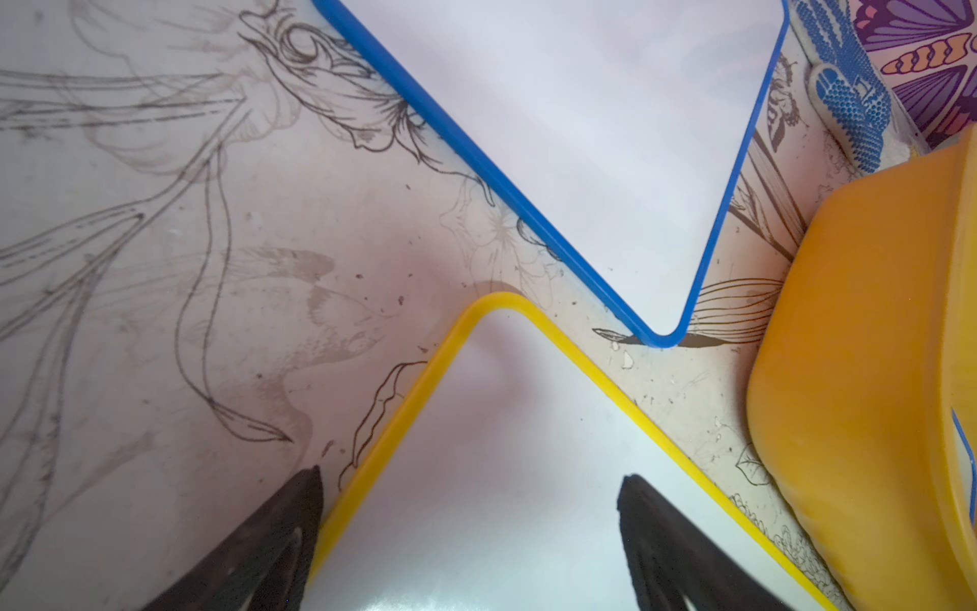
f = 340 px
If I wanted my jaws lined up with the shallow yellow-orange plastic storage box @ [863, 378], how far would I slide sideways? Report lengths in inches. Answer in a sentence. The lateral shift required before the jaws line up with the shallow yellow-orange plastic storage box @ [863, 378] is 6.3 inches right.
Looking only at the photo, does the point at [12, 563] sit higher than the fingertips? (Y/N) N.
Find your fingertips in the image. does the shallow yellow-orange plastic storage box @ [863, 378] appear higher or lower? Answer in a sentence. In the image, the shallow yellow-orange plastic storage box @ [863, 378] appears higher than the fingertips.
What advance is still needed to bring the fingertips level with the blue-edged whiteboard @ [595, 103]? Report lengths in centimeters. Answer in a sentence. The remaining forward travel before the fingers are even with the blue-edged whiteboard @ [595, 103] is 11.0 centimeters.
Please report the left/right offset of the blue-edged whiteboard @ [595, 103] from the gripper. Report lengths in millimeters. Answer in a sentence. The lateral move that lines the hand up with the blue-edged whiteboard @ [595, 103] is 55 millimeters right.
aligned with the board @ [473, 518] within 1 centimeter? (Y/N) N.
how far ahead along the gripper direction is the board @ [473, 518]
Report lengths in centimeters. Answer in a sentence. Ignoring sideways offset, the board @ [473, 518] is ahead of the fingertips along the gripper's pointing direction by 0.7 centimeters.
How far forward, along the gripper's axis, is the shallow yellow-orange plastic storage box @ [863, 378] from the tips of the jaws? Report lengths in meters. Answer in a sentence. Measured along the approach axis, the fingertips are short of the shallow yellow-orange plastic storage box @ [863, 378] by 0.048 meters.
